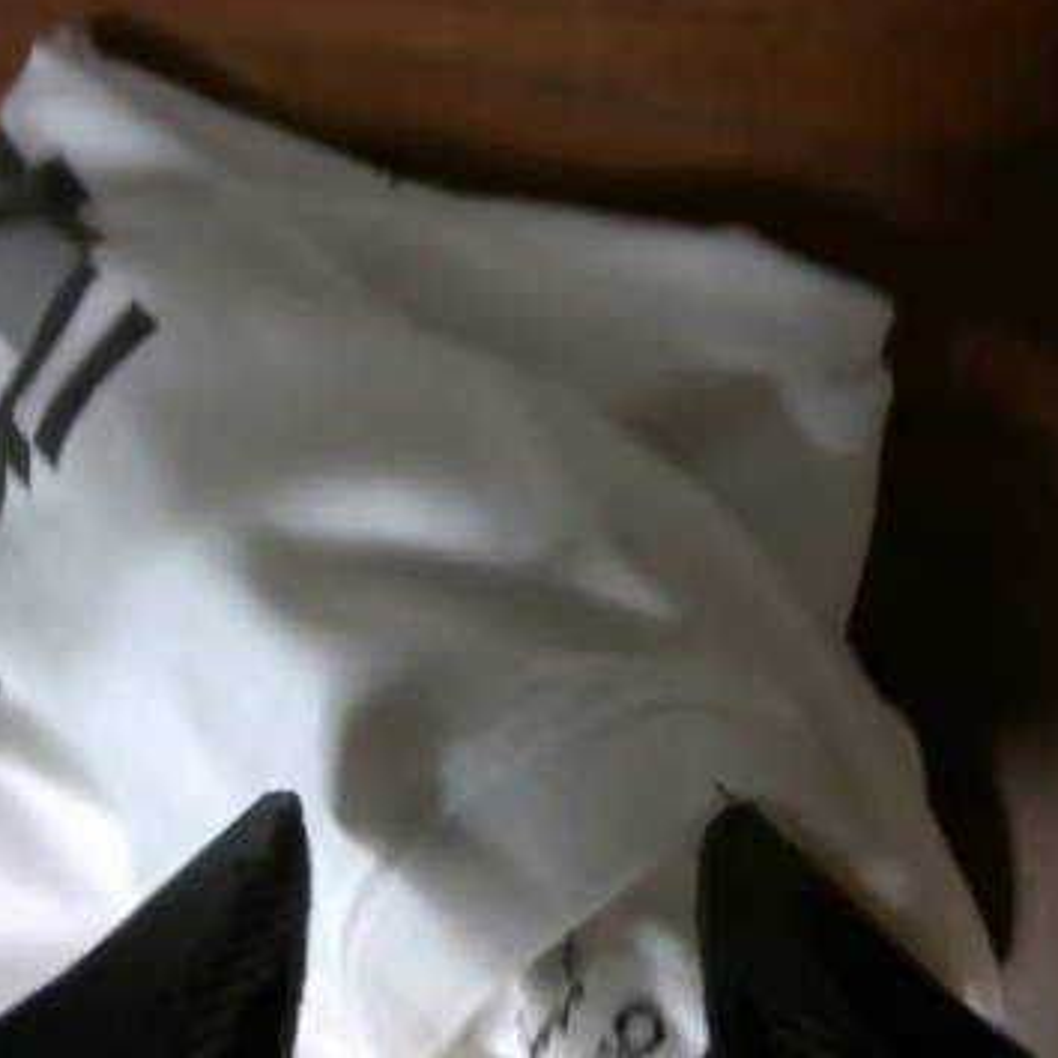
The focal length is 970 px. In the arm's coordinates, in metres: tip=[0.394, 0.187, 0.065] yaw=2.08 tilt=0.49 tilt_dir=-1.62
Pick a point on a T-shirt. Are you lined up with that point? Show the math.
T-shirt: at (458, 491)
Where the gripper would land: (531, 838)
Error right in the image ≈ -0.016 m
Error up in the image ≈ 0.033 m
Image right, in the arm's axes = (cos(yaw), sin(yaw)) = (cos(2.08), sin(2.08)) = (-0.487, 0.873)
Image up, in the arm's axes = (-sin(yaw), cos(yaw)) = (-0.873, -0.487)
Move = error right × image right + error up × image up = -0.016 × (-0.487, 0.873) + 0.033 × (-0.873, -0.487) = (-0.021, -0.030) m
Target = tip + move = (0.394, 0.187) + (-0.021, -0.030) = (0.373, 0.157) m
Distance to move = √((-0.021)² + (-0.030)²) = 0.037 m
Lined up (within 0.02 m)? 0.037 ≥ 0.02, so no
